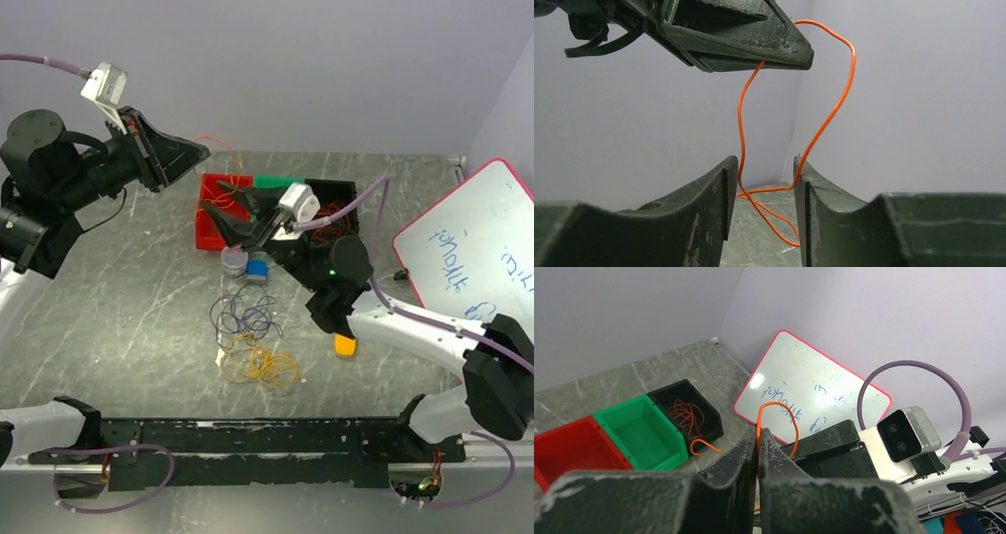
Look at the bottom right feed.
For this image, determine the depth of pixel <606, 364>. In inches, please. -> around 25.2 in
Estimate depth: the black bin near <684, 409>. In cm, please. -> around 67.4 cm
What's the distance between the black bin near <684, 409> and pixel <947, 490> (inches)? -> around 24.9 in
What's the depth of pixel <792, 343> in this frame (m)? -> around 0.733 m
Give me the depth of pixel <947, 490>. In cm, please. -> around 44.3 cm
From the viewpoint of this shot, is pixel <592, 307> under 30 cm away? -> nope
